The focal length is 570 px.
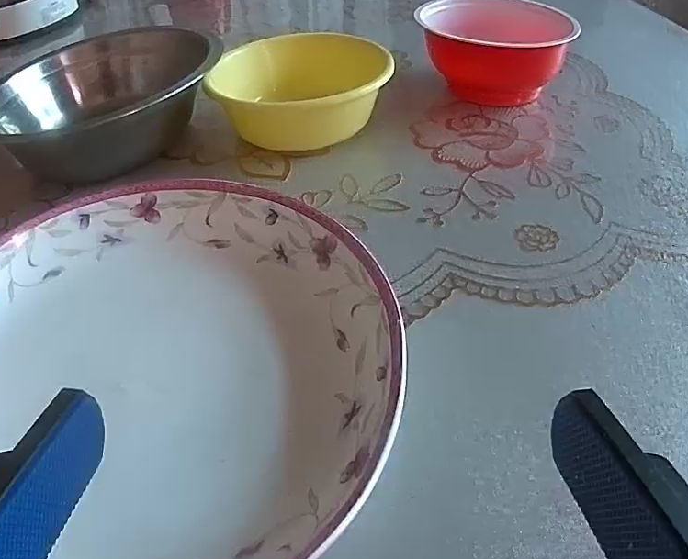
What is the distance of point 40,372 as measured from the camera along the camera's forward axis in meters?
0.20

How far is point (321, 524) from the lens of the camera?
144 millimetres

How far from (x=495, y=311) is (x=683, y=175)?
0.568 feet

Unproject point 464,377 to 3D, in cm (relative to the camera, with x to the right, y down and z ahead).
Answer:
(4.4, 3.6, 20.3)

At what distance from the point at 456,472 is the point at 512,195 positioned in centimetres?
16.0

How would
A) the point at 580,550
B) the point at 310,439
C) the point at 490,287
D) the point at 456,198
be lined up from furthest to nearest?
the point at 456,198 → the point at 490,287 → the point at 310,439 → the point at 580,550

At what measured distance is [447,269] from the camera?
0.808ft

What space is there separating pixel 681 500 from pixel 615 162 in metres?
0.28

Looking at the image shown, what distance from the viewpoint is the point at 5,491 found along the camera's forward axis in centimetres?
7.1

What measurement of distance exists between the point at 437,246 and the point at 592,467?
0.17 m

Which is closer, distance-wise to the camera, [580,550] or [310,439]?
[580,550]

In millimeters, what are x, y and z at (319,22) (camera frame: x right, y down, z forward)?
(-23, -247, 505)

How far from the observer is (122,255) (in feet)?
0.82

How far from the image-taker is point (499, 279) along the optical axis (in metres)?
0.24

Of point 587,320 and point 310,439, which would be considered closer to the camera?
point 310,439

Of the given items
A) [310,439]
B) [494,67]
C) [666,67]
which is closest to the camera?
[310,439]

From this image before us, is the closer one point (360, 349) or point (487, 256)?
point (360, 349)

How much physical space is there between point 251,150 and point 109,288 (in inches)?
5.25

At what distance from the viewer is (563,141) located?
0.32m

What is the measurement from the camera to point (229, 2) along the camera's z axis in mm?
586

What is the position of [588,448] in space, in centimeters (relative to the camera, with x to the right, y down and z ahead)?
(4.4, 3.1, 9.2)

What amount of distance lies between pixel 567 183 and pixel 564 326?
4.21 inches

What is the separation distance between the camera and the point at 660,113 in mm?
349
